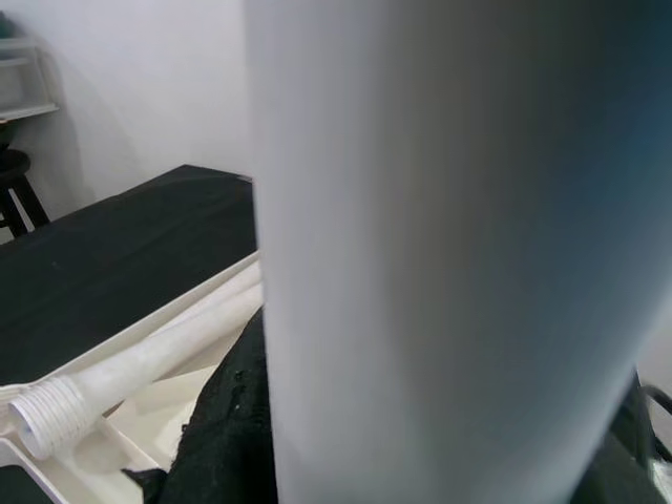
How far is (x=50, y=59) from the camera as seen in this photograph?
0.940 m

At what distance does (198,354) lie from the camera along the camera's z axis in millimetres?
428

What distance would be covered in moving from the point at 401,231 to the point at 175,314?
45.6 cm

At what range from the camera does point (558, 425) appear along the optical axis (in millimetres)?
62

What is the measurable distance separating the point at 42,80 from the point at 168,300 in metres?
0.775

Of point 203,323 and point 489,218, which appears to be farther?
point 203,323

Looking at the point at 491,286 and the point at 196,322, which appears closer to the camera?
the point at 491,286

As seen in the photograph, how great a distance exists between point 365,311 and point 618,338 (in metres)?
0.038

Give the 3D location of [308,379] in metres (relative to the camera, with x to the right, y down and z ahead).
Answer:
(-0.005, 0.019, 0.062)

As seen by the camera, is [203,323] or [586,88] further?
[203,323]

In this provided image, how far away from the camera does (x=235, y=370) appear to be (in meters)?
0.073

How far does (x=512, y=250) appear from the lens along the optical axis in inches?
1.96

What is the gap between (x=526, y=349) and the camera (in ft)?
0.180

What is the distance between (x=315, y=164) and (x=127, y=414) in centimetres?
36.2

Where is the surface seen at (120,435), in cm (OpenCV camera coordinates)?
(-18.0, 15.0, 34.3)

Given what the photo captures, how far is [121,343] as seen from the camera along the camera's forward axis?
1.340ft

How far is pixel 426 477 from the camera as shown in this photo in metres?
0.060

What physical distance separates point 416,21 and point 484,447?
0.179 ft

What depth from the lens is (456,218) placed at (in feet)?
0.161

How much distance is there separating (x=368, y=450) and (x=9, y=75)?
3.852 feet

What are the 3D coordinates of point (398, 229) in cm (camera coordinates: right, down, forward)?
(0.7, -0.3, 5.2)
